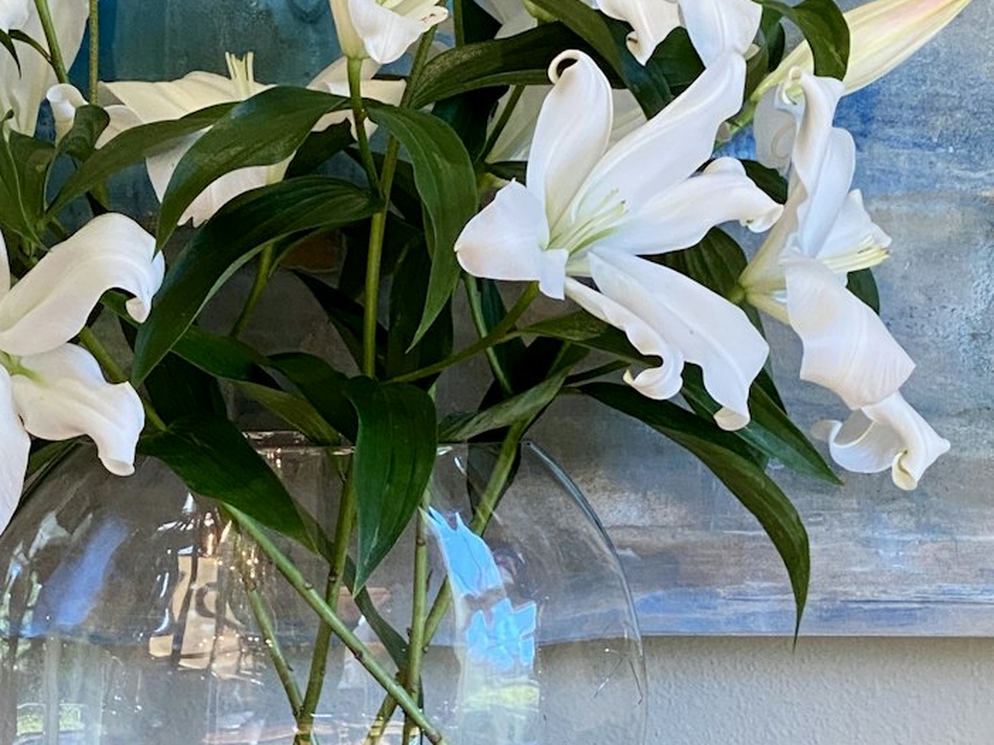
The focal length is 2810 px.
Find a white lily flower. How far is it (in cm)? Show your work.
Location: (827, 296)
Opposite edges: (796, 81), (898, 480)
Span in the image = sqrt((898 - 796)^2 + (480 - 81)^2) = 412 px
Physical span ≈ 16.9 cm
Distance = focal length * physical span / span in the image = 2810 * 16.9 / 412 = 115.3 cm
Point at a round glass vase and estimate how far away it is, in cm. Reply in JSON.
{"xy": [302, 735], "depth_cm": 112.6}
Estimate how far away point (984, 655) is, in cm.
140.6
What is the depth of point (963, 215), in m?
1.400
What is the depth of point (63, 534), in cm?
117.9
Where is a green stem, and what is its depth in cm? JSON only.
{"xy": [409, 741], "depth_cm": 113.4}
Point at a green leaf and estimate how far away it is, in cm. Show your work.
Location: (727, 473)
Opposite edges: (598, 381), (810, 554)
Span in the image = sqrt((810 - 598)^2 + (554 - 381)^2) = 274 px
Physical span ≈ 11.8 cm
Distance = focal length * physical span / span in the image = 2810 * 11.8 / 274 = 121.0 cm
